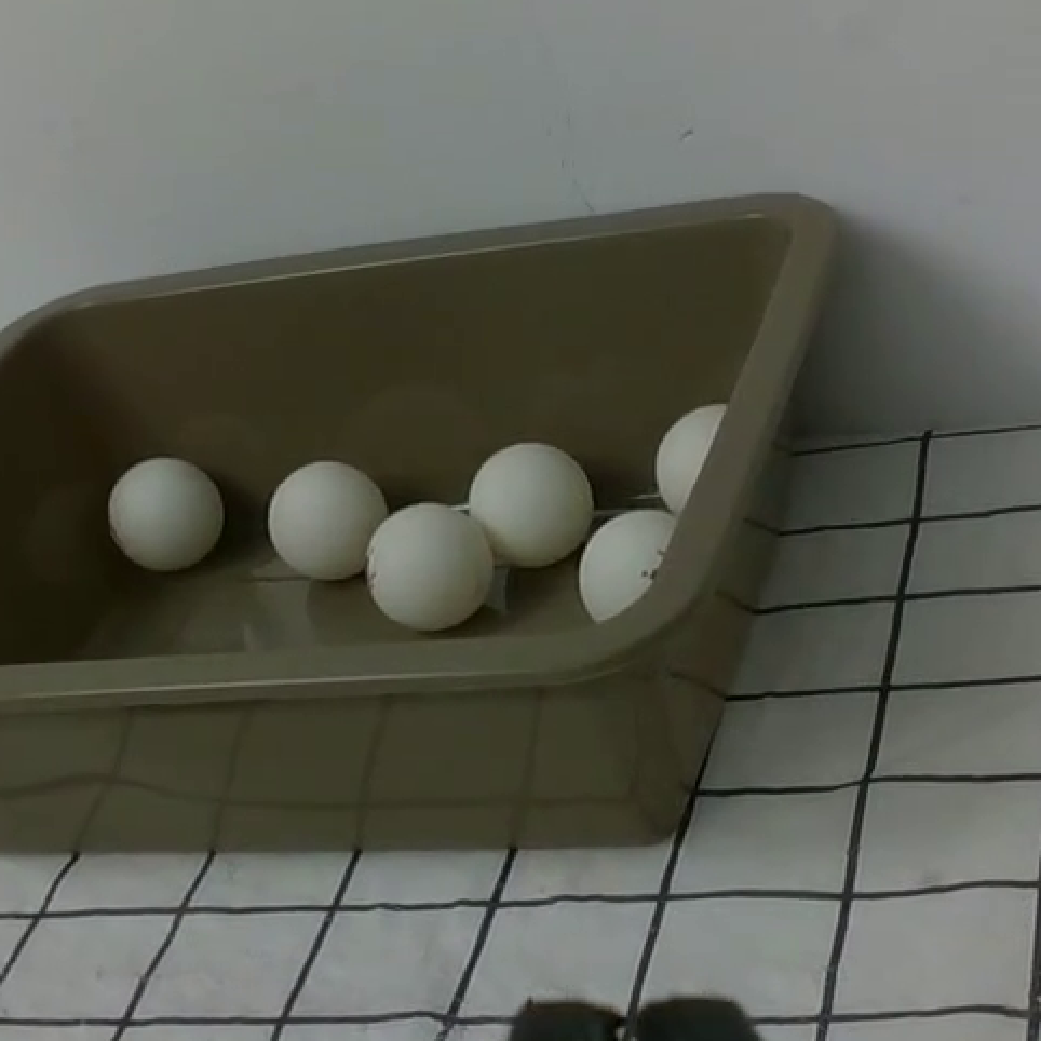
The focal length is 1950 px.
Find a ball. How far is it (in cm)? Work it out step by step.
Position in the image: (528, 499)
Endpoints: (487, 532), (584, 471)
Size in the image = √((584 − 487)² + (532 − 471)²) = 115 px
True size ≈ 3.6 cm
Depth = focal length × true size ÷ size in the image = 1950 × 3.6 ÷ 115 = 61.0 cm
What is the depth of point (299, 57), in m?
0.619
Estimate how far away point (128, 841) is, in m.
0.572
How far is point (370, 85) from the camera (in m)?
0.618
